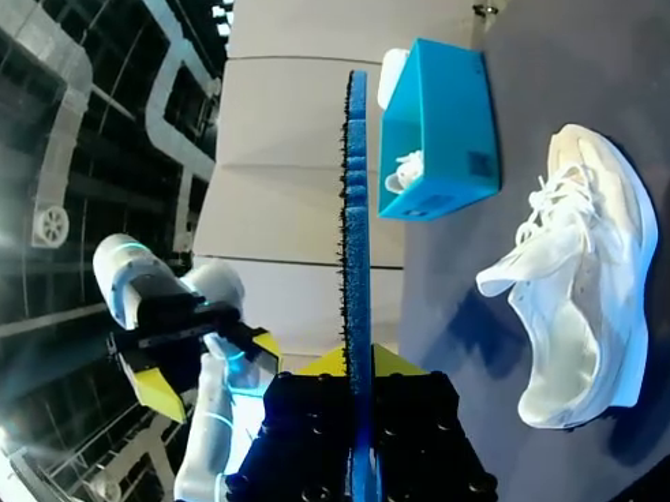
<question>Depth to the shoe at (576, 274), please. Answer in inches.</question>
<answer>Roughly 5.6 in.</answer>
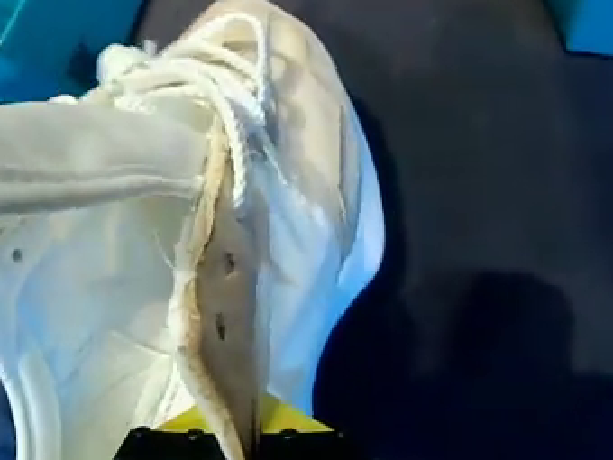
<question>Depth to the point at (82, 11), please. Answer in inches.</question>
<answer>Roughly 11.4 in.</answer>
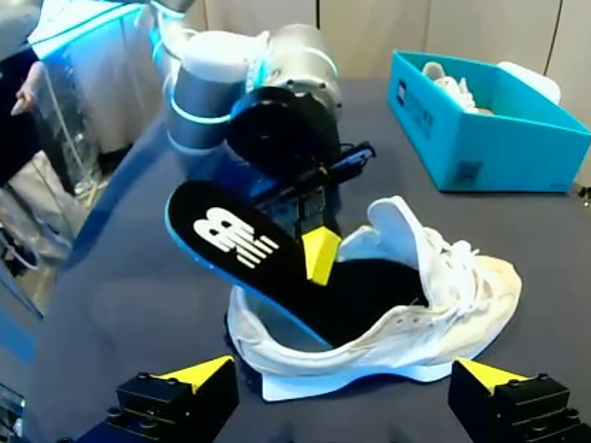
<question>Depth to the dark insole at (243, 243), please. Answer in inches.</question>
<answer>Roughly 7.0 in.</answer>
